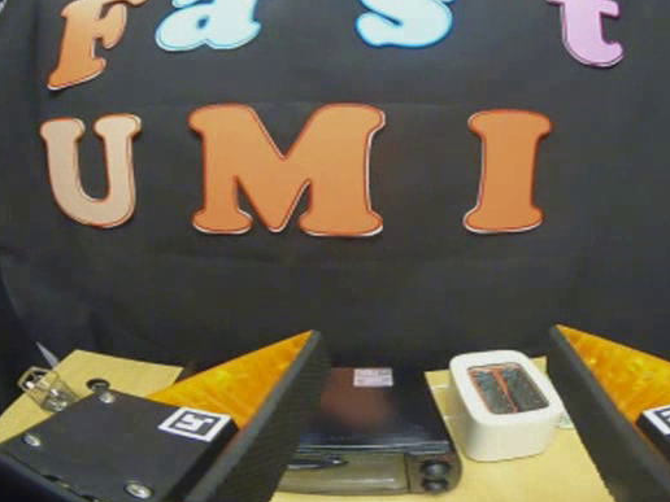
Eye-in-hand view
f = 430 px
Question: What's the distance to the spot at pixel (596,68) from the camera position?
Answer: 610 millimetres

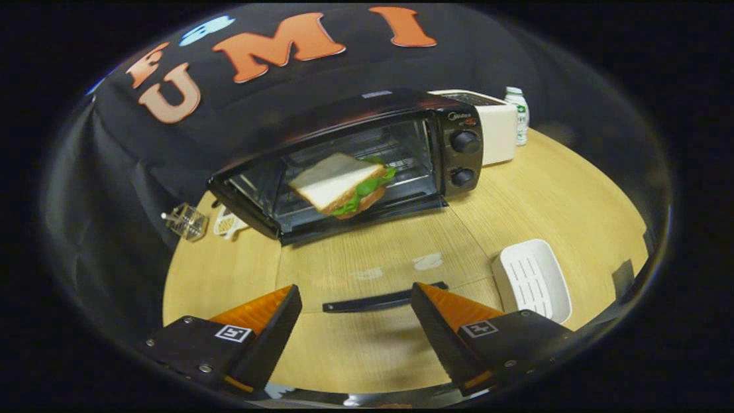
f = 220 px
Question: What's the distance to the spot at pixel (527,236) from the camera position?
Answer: 239 millimetres

